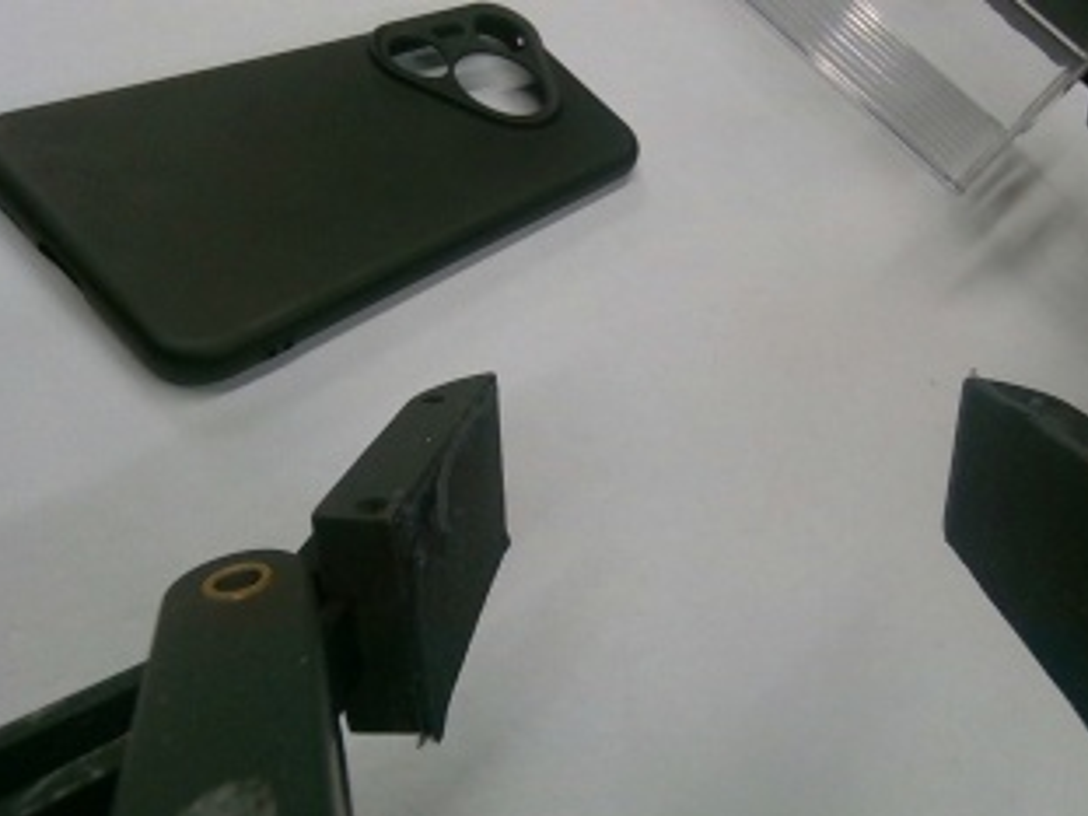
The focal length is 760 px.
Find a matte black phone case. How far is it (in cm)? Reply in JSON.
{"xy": [246, 194], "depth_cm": 17.9}
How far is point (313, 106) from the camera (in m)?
0.201
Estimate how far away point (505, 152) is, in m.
0.223
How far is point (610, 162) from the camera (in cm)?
24.2
